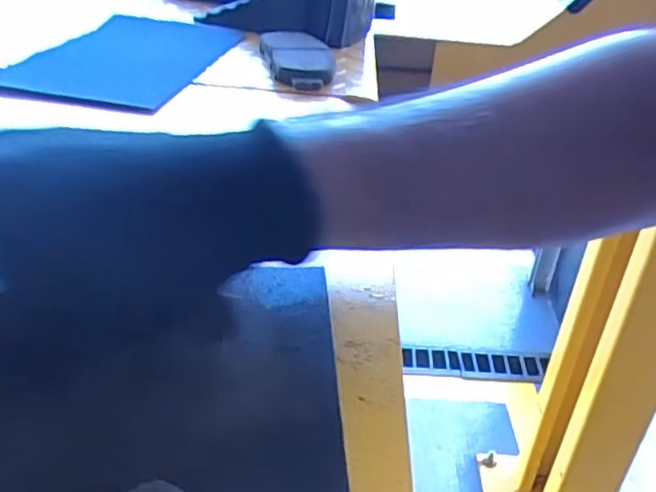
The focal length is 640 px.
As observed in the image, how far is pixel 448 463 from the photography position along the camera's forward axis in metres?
1.694

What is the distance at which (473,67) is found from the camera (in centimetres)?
98.2

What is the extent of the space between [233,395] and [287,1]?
0.541m

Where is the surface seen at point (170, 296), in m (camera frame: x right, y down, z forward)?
(-0.056, 0.018, 0.233)

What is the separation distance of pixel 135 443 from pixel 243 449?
0.034 m

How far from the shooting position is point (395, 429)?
23.0cm

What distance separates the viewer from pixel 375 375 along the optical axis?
251 mm

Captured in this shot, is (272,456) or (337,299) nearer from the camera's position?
(272,456)

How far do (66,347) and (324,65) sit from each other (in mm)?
370

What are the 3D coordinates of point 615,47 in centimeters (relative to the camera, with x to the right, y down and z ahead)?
(13.9, -9.7, 30.3)

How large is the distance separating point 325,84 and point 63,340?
1.181 ft

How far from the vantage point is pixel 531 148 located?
0.852 ft

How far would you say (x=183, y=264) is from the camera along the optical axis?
0.234m

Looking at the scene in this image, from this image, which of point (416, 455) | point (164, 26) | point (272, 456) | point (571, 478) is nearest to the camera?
point (272, 456)

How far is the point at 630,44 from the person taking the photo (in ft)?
0.997

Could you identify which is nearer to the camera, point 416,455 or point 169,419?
point 169,419

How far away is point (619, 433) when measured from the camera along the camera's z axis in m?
1.247

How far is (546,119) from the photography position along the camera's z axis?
272 millimetres

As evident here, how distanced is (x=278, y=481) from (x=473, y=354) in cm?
190.3

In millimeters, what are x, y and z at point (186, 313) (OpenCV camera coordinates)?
(-51, 25, 235)

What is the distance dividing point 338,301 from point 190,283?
0.075 meters

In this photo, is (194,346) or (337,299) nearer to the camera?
(194,346)

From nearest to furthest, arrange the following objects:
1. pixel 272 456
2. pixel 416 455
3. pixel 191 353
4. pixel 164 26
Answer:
pixel 272 456 < pixel 191 353 < pixel 164 26 < pixel 416 455
